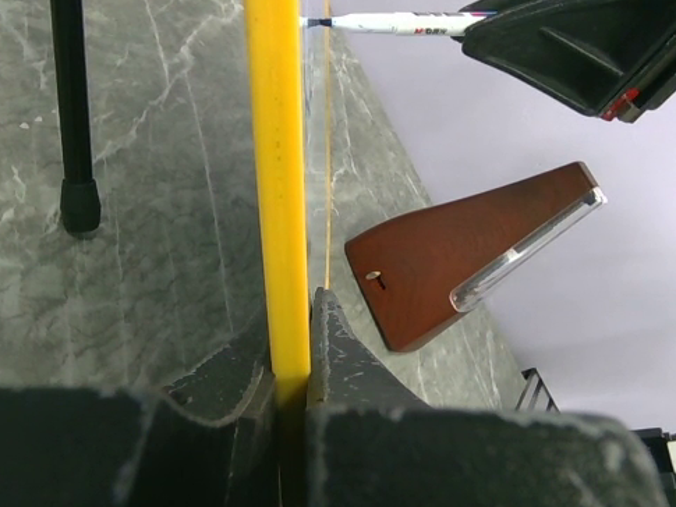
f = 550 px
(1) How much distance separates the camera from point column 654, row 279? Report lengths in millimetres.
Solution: 660 millimetres
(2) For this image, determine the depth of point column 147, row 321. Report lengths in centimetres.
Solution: 28.4 centimetres
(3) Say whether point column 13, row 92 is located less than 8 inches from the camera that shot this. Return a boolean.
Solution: False
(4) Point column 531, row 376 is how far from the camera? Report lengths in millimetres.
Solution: 724 millimetres
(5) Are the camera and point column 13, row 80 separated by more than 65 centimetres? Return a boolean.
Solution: False
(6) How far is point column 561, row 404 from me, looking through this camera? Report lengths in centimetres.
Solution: 74.1 centimetres
